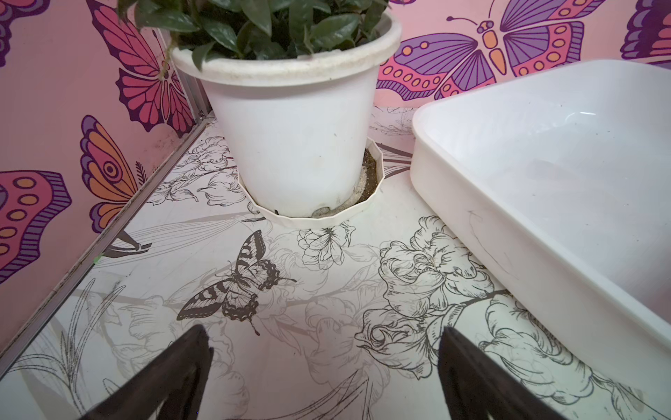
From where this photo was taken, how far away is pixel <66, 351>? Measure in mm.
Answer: Pixel <66, 351> sits about 164 mm away.
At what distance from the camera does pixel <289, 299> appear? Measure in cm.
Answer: Looks like 18 cm.
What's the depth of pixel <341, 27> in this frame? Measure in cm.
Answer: It's 13 cm away.
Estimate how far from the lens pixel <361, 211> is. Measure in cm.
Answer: 24 cm or so.
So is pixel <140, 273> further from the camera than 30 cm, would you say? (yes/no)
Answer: no
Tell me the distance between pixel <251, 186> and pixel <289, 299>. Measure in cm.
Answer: Roughly 10 cm in a straight line.
